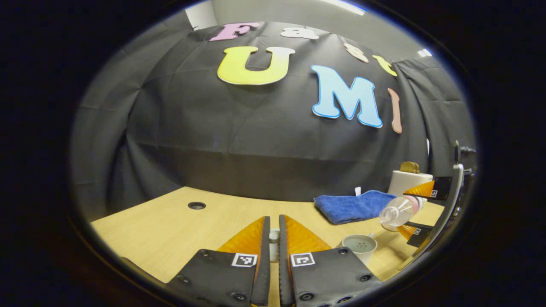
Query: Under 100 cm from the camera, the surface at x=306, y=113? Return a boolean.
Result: True
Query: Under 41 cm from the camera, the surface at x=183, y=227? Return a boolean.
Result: True
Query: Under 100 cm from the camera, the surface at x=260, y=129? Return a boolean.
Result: True
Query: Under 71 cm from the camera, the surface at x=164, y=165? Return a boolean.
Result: True
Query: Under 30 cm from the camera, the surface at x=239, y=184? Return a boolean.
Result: False
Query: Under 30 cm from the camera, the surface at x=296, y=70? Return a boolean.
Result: False
